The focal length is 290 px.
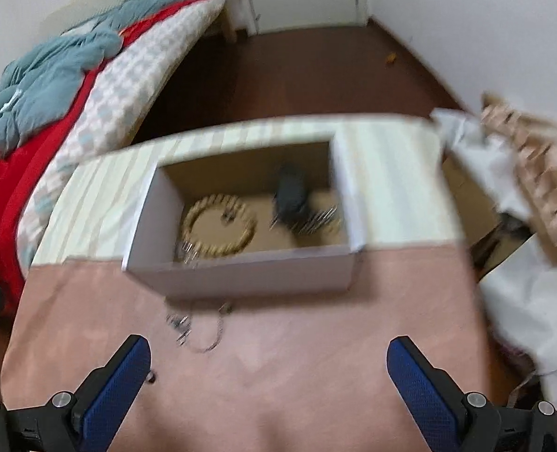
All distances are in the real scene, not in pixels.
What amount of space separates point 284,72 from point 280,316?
1.449 metres

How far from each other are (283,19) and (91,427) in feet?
7.776

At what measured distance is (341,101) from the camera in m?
1.143

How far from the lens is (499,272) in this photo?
508 mm

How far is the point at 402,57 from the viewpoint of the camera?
1.370 meters

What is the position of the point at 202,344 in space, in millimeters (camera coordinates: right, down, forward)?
(-65, 101, 225)

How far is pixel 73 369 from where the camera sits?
220 mm

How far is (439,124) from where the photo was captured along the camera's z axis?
0.745 meters

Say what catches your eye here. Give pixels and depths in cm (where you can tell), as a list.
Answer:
- small dark ring (151, 378)
- black watch (292, 196): 21.9 cm
- pink cloth (270, 358): 21.1 cm
- white cardboard box (242, 273): 20.4 cm
- wooden bead bracelet (219, 226)
- metal chain (319, 218)

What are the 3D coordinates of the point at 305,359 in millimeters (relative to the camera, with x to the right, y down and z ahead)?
(22, 104, 207)

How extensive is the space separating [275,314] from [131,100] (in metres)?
0.592

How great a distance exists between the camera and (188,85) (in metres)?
1.468

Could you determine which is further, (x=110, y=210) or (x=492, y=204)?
(x=492, y=204)

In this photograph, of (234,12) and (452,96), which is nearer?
(452,96)

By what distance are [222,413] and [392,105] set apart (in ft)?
4.080

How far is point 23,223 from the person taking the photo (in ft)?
1.072

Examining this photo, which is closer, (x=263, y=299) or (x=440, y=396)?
(x=440, y=396)

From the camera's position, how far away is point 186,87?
1452 mm
